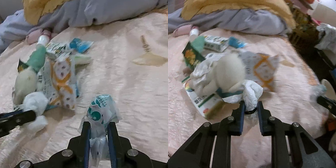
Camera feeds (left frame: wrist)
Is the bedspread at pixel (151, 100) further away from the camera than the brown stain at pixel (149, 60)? nope
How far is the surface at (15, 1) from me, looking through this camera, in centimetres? 152.6 centimeters
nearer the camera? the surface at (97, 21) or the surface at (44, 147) the surface at (44, 147)
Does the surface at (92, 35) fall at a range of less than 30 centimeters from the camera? nope
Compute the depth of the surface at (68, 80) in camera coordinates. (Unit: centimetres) 23.5 centimeters
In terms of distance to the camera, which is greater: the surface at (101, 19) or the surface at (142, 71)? the surface at (101, 19)
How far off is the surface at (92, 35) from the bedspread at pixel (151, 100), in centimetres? 31.6 centimeters
